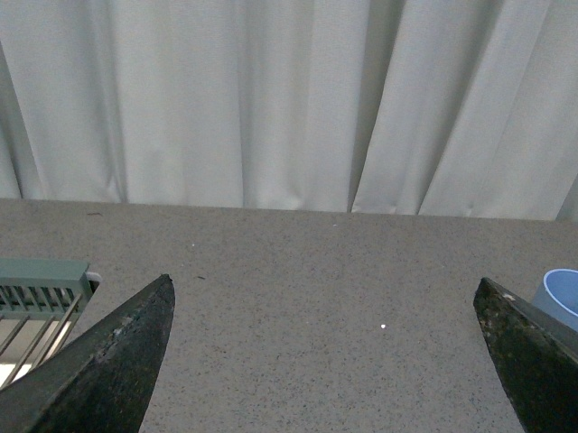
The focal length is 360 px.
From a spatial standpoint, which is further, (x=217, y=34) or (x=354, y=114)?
(x=354, y=114)

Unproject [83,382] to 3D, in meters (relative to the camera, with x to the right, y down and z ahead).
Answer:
(-0.036, 0.029, 0.063)

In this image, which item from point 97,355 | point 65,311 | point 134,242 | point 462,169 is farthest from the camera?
point 462,169

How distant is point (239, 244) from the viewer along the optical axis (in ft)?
1.834

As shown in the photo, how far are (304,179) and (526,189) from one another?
402 mm

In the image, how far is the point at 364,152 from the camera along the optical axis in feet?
2.000

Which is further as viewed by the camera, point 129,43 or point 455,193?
point 455,193

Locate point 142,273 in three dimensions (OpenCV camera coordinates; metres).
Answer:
(-0.203, 0.072, 0.497)

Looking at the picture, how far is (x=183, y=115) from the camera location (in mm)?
565

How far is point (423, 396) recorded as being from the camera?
36.9 centimetres

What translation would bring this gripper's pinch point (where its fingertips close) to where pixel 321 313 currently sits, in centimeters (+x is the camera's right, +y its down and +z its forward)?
(3.2, 9.7, 35.2)

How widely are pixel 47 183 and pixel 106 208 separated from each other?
0.120m

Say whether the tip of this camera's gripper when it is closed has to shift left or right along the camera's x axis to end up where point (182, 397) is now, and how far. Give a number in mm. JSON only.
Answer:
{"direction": "left", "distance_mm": 114}

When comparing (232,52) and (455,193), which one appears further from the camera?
(455,193)

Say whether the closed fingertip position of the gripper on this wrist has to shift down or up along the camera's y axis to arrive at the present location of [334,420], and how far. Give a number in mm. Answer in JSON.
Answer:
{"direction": "down", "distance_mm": 172}

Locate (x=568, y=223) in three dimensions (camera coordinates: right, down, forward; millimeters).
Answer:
(529, 2, 675)

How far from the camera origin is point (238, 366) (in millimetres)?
384

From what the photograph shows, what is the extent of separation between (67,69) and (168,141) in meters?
0.174

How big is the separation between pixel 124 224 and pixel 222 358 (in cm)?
31.5

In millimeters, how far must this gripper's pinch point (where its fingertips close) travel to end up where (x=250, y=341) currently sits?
337

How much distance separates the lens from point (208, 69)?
52.6 cm

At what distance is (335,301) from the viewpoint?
1.548 ft

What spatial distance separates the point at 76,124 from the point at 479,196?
2.313 feet

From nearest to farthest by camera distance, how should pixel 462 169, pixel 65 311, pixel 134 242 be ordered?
pixel 65 311
pixel 134 242
pixel 462 169

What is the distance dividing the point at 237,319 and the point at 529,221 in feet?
1.903

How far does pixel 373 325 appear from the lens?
1.454 ft

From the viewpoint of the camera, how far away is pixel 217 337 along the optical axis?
0.413m
